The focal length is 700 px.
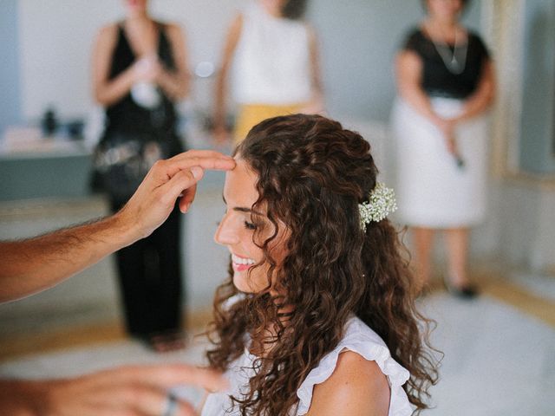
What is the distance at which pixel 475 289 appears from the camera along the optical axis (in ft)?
14.9

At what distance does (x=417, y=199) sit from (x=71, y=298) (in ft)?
7.15

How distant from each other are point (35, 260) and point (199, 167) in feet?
1.21

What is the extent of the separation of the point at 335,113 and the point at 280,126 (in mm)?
2939

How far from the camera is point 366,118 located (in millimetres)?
4629

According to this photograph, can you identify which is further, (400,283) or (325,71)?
(325,71)

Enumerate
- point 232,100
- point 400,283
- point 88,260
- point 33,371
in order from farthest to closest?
point 232,100
point 33,371
point 400,283
point 88,260

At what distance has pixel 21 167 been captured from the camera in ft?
12.3

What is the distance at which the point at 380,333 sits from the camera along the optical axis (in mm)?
1677

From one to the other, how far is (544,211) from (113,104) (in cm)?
312

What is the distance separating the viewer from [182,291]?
12.8 feet

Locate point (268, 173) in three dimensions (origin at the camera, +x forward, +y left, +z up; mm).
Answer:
(1539, 20, 76)

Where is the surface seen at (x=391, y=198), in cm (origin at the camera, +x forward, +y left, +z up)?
(163, -27, 2)

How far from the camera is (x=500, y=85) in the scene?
501 centimetres

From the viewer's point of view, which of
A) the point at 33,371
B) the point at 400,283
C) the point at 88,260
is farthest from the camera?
the point at 33,371

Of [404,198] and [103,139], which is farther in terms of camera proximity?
[404,198]

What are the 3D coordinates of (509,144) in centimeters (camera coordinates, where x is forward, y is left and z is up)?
(505, -168, 46)

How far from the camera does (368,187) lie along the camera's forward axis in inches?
63.1

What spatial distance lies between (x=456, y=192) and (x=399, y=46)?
1036 mm

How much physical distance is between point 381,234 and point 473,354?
84.3 inches

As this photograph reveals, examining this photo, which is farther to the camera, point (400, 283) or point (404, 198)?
point (404, 198)

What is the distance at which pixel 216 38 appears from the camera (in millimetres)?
4027

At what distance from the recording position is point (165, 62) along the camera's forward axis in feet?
12.2
